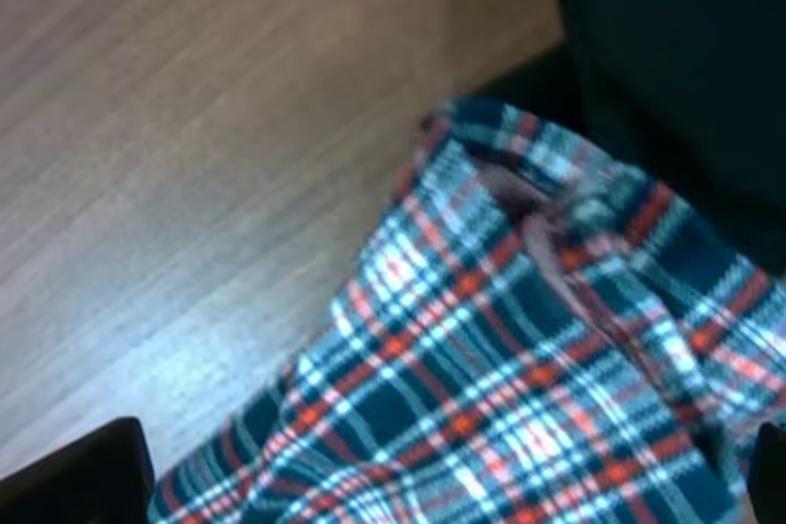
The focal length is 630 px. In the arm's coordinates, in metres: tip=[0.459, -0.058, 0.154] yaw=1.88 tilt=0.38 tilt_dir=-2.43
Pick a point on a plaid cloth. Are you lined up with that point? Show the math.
Plaid cloth: at (536, 388)
Where the gripper would land: (512, 319)
Offset right in the image ~ 0.007 m
Offset up in the image ~ -0.023 m
Image right, in the arm's axes = (cos(yaw), sin(yaw)) = (cos(1.88), sin(1.88)) = (-0.304, 0.953)
Image up, in the arm's axes = (-sin(yaw), cos(yaw)) = (-0.953, -0.304)
Move = offset right * image right + offset up * image up = 0.007 * (-0.304, 0.953) + (-0.023) * (-0.953, -0.304) = (0.020, 0.014) m
New position = tip + move = (0.459, -0.058) + (0.020, 0.014) = (0.479, -0.044) m
Distance to move = sqrt(0.020**2 + 0.014**2) = 0.024 m
Lined up (within 0.02 m)? 0.024 >= 0.02, so no
